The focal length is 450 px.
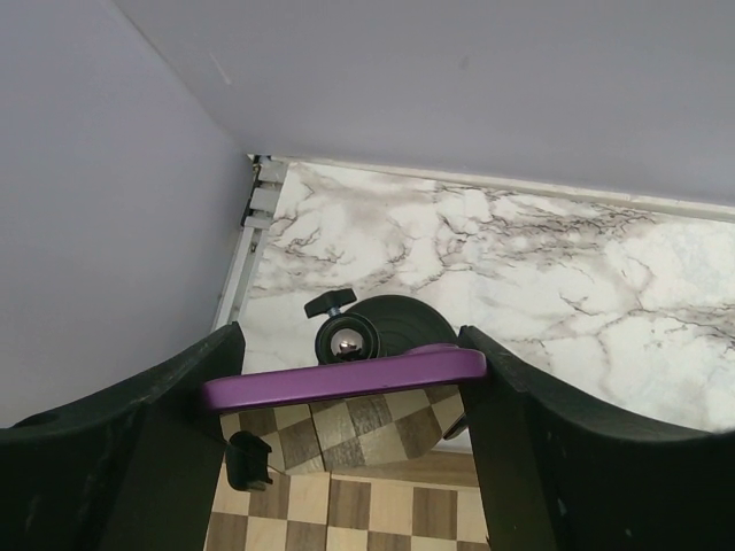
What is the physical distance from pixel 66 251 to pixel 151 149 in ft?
0.320

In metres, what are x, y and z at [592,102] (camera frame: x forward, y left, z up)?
(0.272, -0.135, 0.109)

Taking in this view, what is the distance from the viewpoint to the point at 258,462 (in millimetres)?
159

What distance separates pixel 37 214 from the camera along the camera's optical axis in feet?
0.811

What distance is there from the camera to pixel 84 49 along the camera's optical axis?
10.24 inches

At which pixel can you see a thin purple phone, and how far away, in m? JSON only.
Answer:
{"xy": [384, 366], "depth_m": 0.103}

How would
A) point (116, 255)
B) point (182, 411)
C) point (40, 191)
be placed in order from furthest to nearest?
point (116, 255) → point (40, 191) → point (182, 411)

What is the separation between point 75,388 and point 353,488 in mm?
196

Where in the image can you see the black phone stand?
(384, 326)

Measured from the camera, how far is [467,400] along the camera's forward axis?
137 millimetres

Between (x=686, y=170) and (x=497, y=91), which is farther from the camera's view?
(x=686, y=170)

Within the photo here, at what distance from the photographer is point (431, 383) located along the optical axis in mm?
102

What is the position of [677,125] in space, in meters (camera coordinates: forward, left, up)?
(0.274, -0.189, 0.096)

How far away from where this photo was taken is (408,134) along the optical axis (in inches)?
13.98

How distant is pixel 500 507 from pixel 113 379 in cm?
30.2

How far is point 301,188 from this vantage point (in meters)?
0.410

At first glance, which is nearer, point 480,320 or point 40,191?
point 40,191

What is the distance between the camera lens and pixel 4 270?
23.4 cm

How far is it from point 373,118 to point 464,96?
7.8 centimetres
